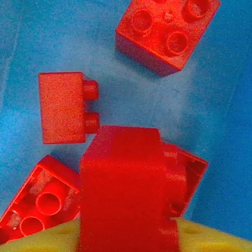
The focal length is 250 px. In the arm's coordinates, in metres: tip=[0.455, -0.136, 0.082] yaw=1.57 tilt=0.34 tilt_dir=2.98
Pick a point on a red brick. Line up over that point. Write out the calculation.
Red brick: pixel (126, 201)
Going straight down, the gripper lands at: (126, 232)
Error right in the picture ≈ -0.001 m
Error up in the picture ≈ 0.022 m
Picture right, in the arm's axes = (cos(yaw), sin(yaw)) = (cos(1.57), sin(1.57)) = (0.001, 1.000)
Picture up, in the arm's axes = (-sin(yaw), cos(yaw)) = (-1.000, 0.001)
Move = error right × picture right + error up × picture up = -0.001 × (0.001, 1.000) + 0.022 × (-1.000, 0.001) = (-0.022, -0.001) m
Goal = tip + move = (0.455, -0.136) + (-0.022, -0.001) = (0.433, -0.137) m
Distance to move = √((-0.022)² + (-0.001)²) = 0.022 m
Lined up already (within 0.02 m)? 0.022 ≥ 0.02, so no
